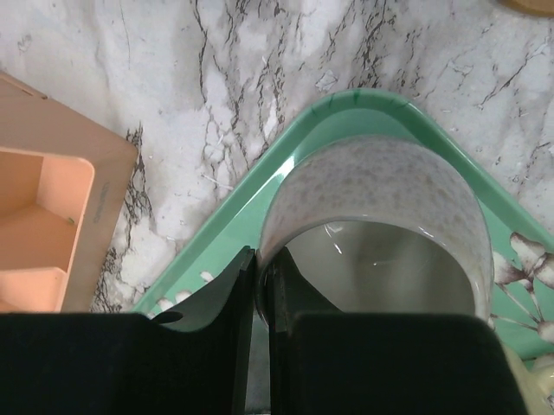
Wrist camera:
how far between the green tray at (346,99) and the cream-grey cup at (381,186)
~3.0 inches
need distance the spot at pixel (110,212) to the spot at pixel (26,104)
3.1 inches or so.
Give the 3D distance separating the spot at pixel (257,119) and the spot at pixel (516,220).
roughly 6.0 inches
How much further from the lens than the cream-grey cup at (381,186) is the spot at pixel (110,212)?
About 4.6 inches.
